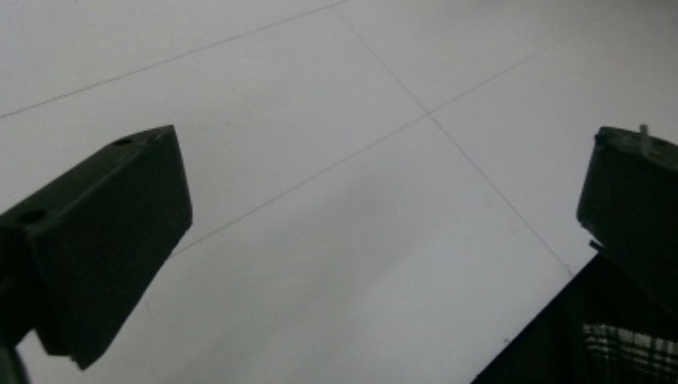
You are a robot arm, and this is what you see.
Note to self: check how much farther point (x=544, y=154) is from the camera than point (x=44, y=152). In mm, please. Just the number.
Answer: 48
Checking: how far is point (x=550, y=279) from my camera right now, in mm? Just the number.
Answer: 189
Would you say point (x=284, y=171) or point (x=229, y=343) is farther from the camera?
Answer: point (x=284, y=171)
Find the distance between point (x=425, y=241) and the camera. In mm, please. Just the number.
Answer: 187
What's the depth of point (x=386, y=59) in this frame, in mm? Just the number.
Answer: 234
